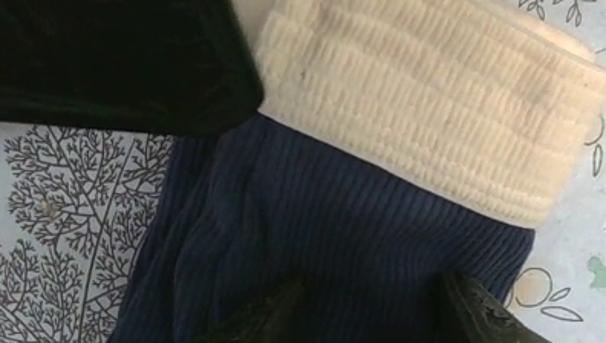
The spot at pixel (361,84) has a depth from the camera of 4.8 inches.
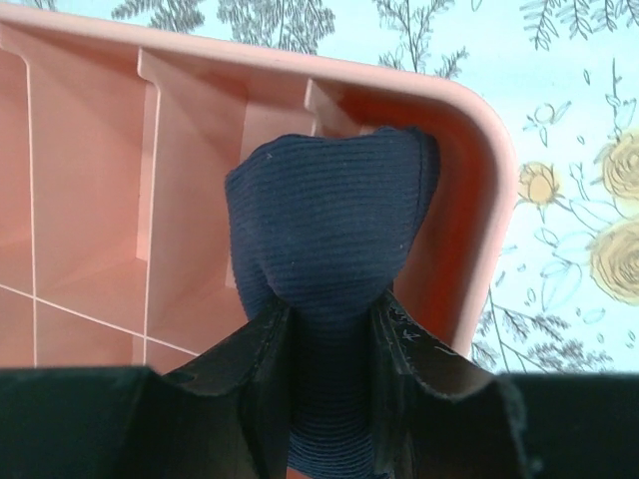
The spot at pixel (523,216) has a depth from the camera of 7.4 inches.
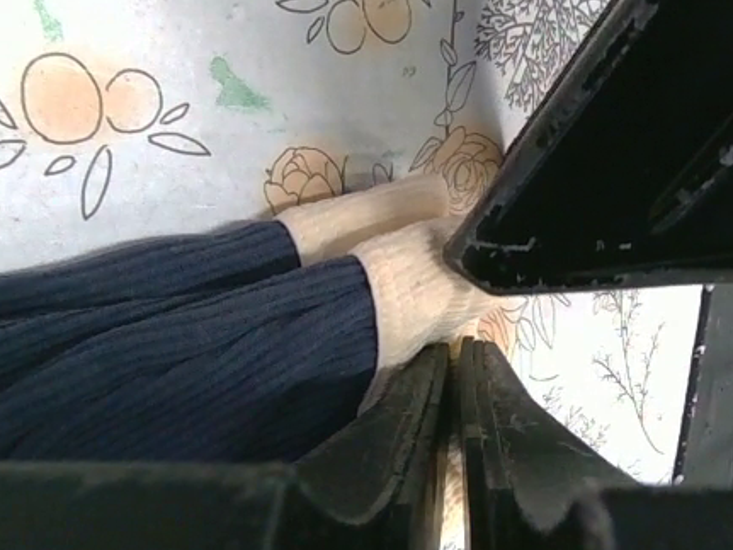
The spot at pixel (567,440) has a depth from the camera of 3.5 inches.
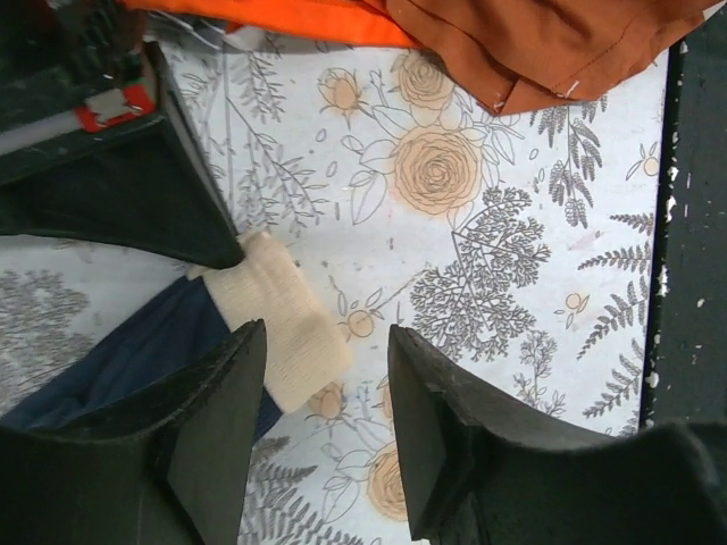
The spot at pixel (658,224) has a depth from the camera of 9.5 inches.
